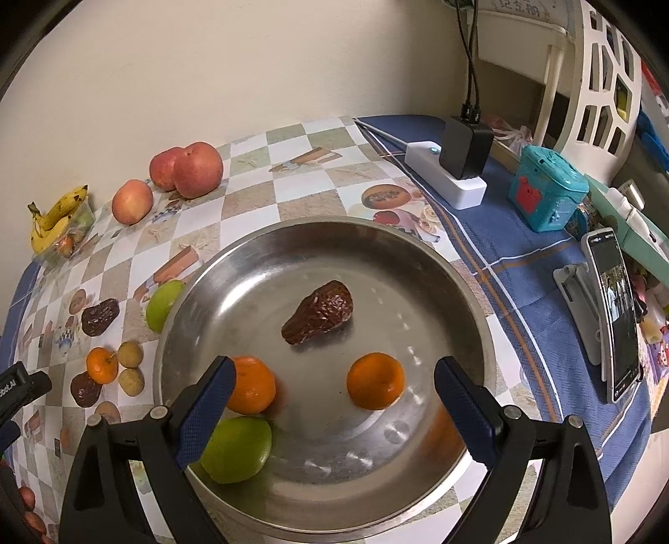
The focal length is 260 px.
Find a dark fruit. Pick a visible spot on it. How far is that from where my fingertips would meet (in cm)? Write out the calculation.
Where the fingertips would meet: at (335, 358), depth ≈ 12.9 cm
Dark fruit: at (319, 312), depth ≈ 16.7 cm
Ahead = object depth - fingertip depth = 16.7 - 12.9 = 3.8 cm
Right of the fingertips ≈ -1.0 cm
Down from the fingertips ≈ -2.0 cm
Straight-line distance = √(ahead² + right² + down²) = √(3.8² + (-1.0)² + (-2.0)²) = 4.4 cm
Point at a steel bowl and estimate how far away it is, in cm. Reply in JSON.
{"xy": [468, 293], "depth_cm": 16.1}
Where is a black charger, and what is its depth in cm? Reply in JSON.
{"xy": [460, 154], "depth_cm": 21.9}
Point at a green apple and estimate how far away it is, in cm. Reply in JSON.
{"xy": [236, 449], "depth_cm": 11.7}
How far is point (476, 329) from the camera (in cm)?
14.7
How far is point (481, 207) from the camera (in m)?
0.253
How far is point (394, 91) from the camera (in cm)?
38.1
